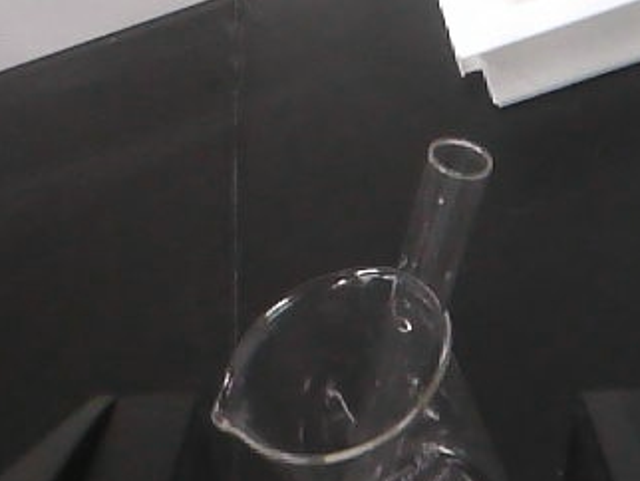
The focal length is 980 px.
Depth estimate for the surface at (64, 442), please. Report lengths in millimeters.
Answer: 104 mm
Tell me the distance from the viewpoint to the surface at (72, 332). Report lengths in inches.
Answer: 20.9 in
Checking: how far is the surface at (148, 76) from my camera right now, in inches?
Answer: 28.1 in
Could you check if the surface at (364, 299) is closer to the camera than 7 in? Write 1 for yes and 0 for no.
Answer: 0
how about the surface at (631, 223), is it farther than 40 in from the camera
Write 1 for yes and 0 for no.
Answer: 0
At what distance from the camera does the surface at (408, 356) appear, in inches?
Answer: 12.4 in
